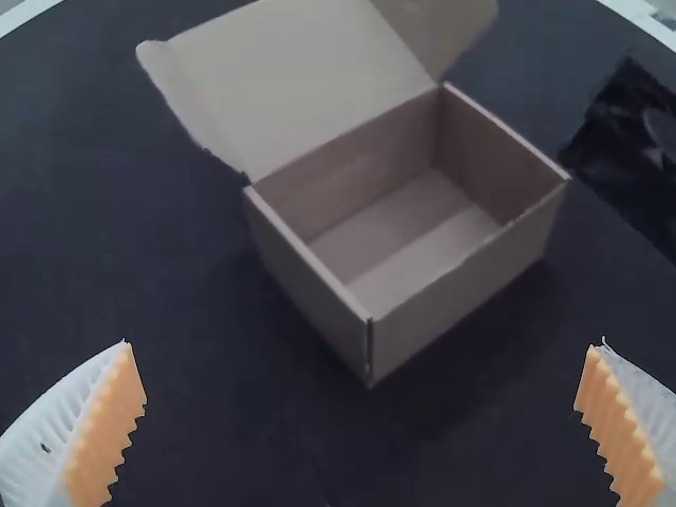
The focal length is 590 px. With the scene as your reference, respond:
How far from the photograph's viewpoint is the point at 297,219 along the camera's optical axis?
0.41 metres

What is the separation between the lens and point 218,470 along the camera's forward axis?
342 mm

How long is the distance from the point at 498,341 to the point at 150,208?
30.2 cm

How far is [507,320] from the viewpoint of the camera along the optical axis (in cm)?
40.1

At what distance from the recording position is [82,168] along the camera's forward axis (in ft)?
1.64

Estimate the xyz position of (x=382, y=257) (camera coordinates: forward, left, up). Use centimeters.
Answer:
(43.1, -1.4, 0.5)

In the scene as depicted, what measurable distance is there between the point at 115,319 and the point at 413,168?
265mm

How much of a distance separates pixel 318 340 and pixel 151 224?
18.0cm

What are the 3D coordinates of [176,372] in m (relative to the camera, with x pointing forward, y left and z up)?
(0.382, 0.130, -0.075)

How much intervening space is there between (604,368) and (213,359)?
31.5 centimetres

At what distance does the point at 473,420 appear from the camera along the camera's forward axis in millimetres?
359

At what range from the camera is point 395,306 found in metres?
0.31

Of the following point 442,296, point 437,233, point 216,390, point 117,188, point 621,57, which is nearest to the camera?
point 442,296

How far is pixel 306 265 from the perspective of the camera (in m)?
0.33

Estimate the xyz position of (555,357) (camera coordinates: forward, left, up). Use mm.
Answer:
(383, -133, -65)

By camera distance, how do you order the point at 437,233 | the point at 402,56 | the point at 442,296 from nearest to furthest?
the point at 442,296 < the point at 402,56 < the point at 437,233

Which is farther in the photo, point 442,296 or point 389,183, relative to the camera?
point 389,183

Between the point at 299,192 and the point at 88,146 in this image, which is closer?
the point at 299,192

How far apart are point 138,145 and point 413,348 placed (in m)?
0.33

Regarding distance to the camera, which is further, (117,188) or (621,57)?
(621,57)

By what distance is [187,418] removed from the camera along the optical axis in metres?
0.36

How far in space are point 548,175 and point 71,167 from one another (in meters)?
0.43

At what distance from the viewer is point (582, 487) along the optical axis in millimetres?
327
